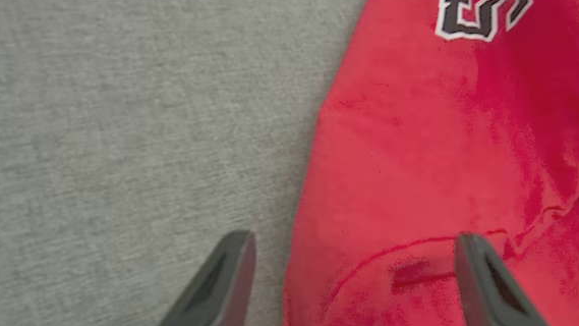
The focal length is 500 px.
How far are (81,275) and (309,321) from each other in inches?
2.37

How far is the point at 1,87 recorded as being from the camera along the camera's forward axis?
0.144m

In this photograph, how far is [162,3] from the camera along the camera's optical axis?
18.0 cm

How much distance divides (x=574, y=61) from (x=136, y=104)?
0.170 metres

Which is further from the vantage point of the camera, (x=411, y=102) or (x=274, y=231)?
(x=411, y=102)

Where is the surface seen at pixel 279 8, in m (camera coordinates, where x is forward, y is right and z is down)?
(0.200, -0.003, -0.059)

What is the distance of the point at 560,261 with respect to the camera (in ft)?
0.631

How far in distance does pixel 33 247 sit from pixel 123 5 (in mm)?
86

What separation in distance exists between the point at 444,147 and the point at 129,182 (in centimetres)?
11.6

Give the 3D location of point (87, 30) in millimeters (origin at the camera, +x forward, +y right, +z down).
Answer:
(163, -61, -40)

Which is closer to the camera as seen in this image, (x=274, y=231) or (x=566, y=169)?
(x=274, y=231)

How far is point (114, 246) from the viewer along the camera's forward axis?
0.134 meters

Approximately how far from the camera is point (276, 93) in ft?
0.585

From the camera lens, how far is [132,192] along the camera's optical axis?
0.142 metres

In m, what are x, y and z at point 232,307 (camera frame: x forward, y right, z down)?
(0.087, -0.010, 0.026)

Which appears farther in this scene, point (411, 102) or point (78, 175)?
point (411, 102)

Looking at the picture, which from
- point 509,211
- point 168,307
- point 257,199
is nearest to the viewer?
point 168,307

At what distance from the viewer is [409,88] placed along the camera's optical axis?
19.8 cm

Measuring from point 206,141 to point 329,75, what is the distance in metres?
0.059

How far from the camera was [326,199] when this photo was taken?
15.0 centimetres

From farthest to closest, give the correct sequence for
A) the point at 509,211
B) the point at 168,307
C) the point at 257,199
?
1. the point at 509,211
2. the point at 257,199
3. the point at 168,307

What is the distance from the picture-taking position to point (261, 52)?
0.185m

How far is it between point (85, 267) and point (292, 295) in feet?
0.180
